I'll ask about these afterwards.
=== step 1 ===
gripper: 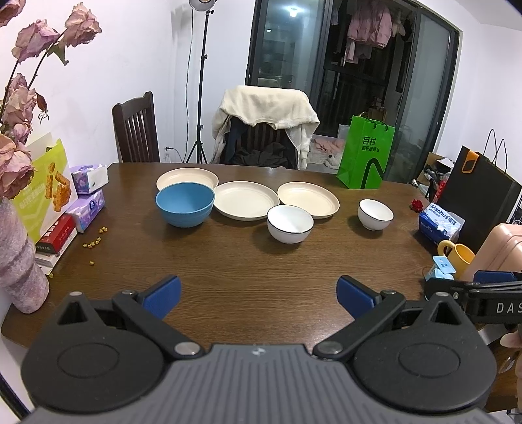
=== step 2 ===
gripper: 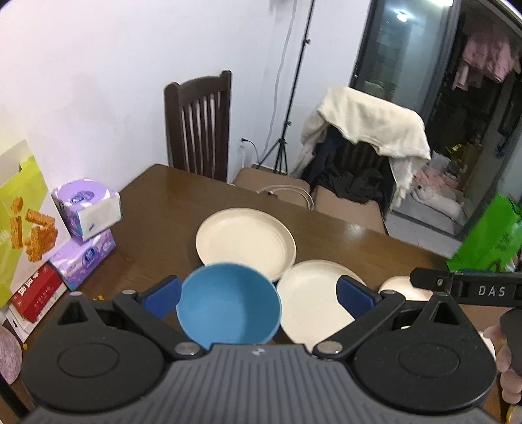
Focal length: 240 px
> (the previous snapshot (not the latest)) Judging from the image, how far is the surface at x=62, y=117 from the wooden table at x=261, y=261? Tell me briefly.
Close to 68.5 cm.
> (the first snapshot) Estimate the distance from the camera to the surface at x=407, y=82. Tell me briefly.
Roughly 196.2 cm from the viewpoint.
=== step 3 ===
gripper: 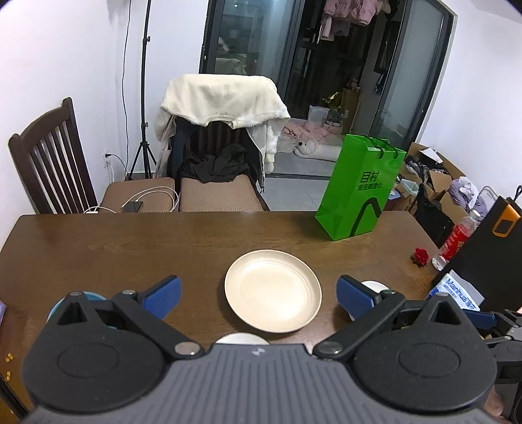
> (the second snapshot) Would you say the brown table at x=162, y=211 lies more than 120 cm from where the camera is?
No.
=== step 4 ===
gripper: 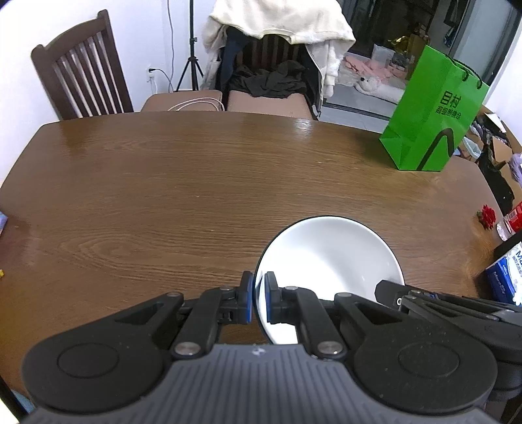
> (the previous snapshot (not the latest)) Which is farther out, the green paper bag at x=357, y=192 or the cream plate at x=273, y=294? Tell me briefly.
That's the green paper bag.
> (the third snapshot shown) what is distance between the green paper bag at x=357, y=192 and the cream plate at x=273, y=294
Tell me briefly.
Estimated: 31.0 cm.
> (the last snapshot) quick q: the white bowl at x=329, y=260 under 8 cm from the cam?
No.
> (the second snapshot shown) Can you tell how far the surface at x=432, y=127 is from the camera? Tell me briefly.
The depth is 278.9 cm.
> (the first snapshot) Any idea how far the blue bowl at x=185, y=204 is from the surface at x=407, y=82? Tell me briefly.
~261.9 cm
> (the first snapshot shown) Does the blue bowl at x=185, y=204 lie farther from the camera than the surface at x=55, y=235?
Yes.
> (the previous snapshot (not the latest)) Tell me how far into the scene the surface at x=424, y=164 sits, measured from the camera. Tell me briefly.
Looks like 217.3 cm.
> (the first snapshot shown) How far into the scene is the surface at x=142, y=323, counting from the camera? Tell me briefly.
I'd say 7.0 cm.
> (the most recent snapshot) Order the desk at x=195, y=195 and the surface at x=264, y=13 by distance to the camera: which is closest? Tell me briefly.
The closer one is the desk at x=195, y=195.
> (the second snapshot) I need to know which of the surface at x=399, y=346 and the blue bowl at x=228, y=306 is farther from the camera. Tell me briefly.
It's the blue bowl at x=228, y=306.
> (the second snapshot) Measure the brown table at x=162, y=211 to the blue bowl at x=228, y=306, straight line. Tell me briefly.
Around 28.1 cm, point to point.
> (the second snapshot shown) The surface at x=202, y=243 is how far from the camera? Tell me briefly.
Looks like 46.3 cm.
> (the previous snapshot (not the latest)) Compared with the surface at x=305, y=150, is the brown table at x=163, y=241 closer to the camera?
Yes.
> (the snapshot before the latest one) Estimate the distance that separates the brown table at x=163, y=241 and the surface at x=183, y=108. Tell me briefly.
Best guess: 75.0 cm.
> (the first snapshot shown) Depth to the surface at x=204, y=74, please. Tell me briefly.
168.5 cm from the camera.
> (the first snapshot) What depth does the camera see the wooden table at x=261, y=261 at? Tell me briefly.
Estimated at 53.4 cm.
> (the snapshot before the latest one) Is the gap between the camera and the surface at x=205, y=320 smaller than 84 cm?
Yes.
